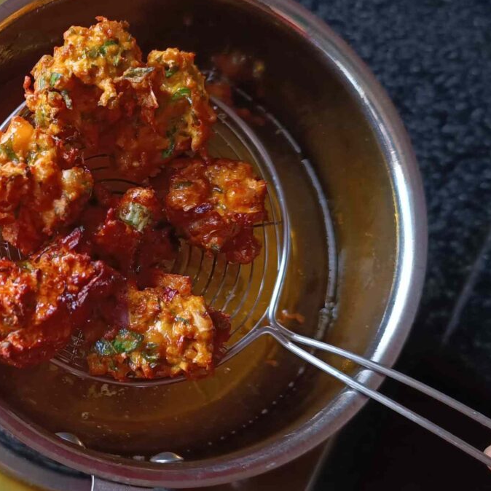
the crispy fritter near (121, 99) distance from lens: 0.400 m.
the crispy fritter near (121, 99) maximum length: 0.072 m.
